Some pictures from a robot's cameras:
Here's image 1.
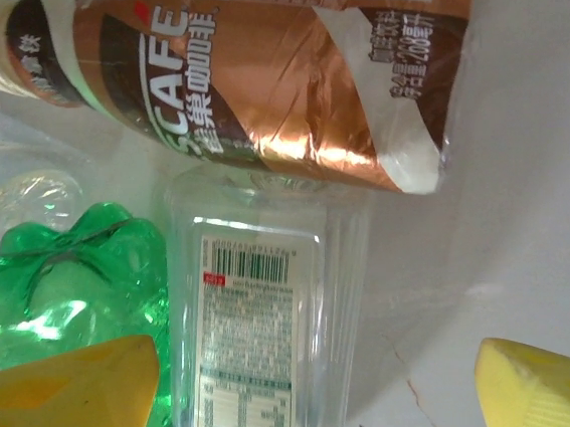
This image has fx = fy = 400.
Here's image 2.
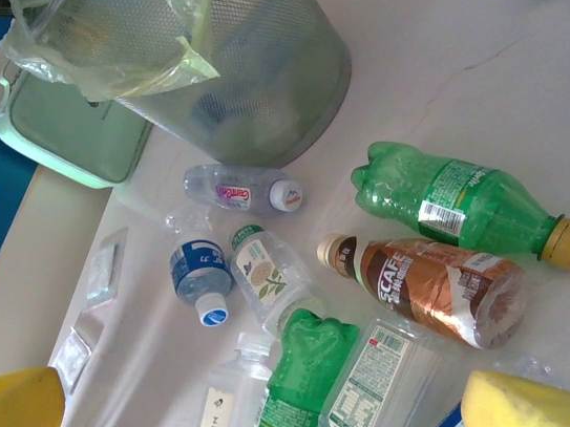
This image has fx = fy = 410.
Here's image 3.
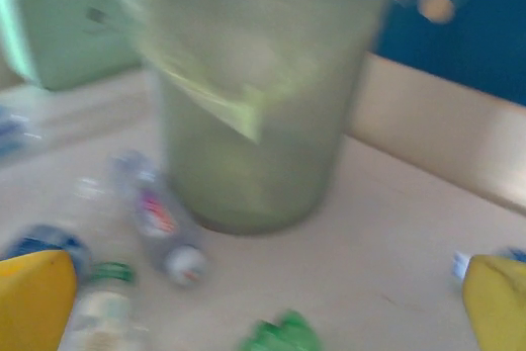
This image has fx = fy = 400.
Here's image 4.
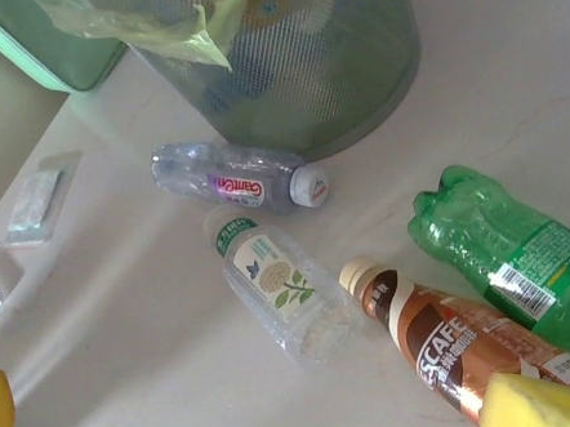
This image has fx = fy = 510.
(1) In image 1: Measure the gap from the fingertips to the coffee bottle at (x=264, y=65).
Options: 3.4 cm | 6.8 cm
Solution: 6.8 cm
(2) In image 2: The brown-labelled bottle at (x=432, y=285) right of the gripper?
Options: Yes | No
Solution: Yes
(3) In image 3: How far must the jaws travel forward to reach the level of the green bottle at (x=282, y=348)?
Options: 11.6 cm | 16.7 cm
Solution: 11.6 cm
